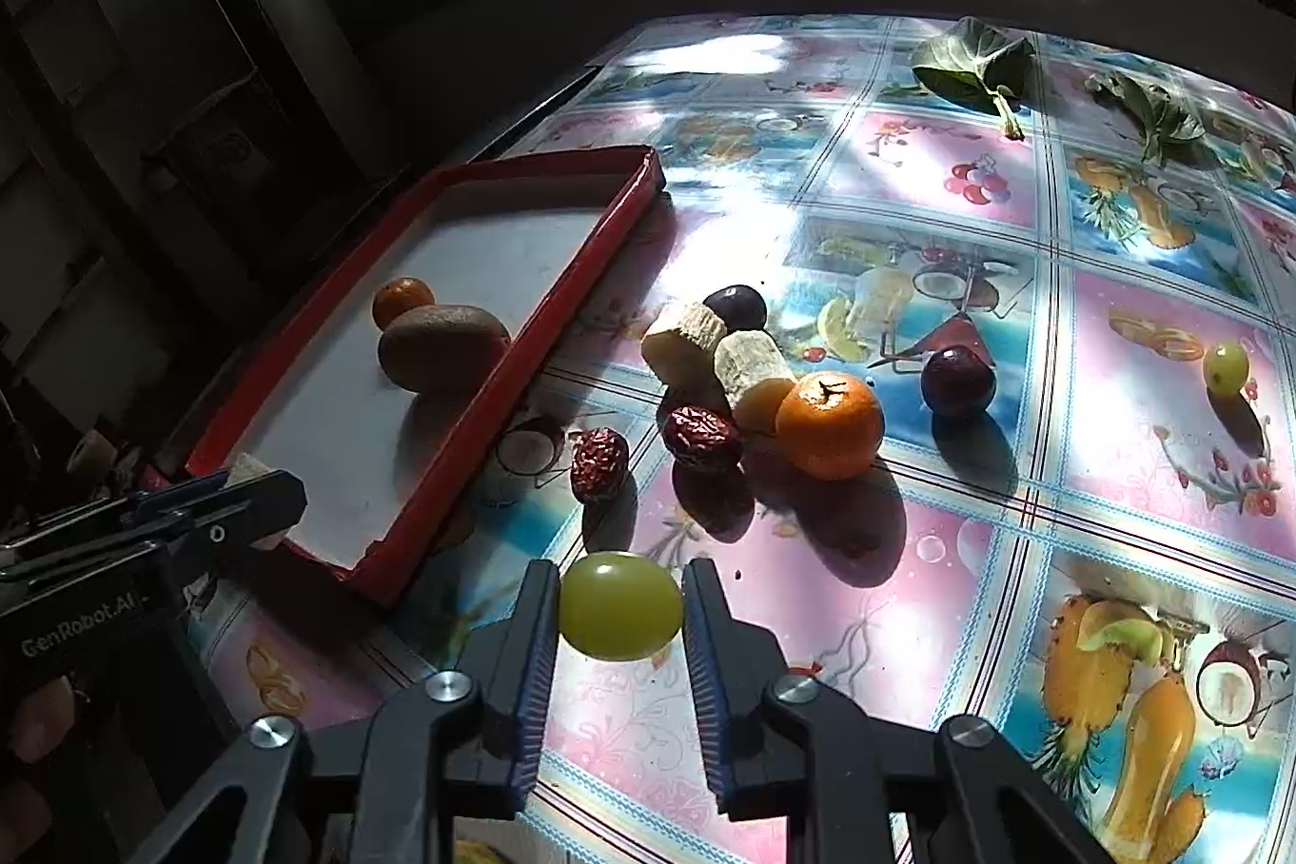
Starting a slow downward pan at the top of the picture, which would a viewer see before the other: the orange @ x=832, y=417 or the green grape @ x=620, y=605? Answer: The orange.
If this photo were rotated 90 degrees clockwise, would the kiwi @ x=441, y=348 end up nearer the bottom or top? Answer: Top.
If the rule is 'grab the green grape @ x=620, y=605 unless it is farther from the camera than the orange @ x=832, y=417', should the green grape @ x=620, y=605 be grabbed? Answer: Yes.
If the two were slid sideways, each keeping its distance from the camera, until they overlapped in the picture, which of the green grape @ x=620, y=605 or the kiwi would be on top? Answer: The green grape.
From the camera's view, does putting your hand on the left side of the green grape @ x=620, y=605 and pushing move the green grape @ x=620, y=605 toward the orange @ x=832, y=417? Answer: Yes.
To swap the orange @ x=832, y=417 and the kiwi, which way should someone at the camera slide the orange @ x=832, y=417, right or left? Answer: Left.
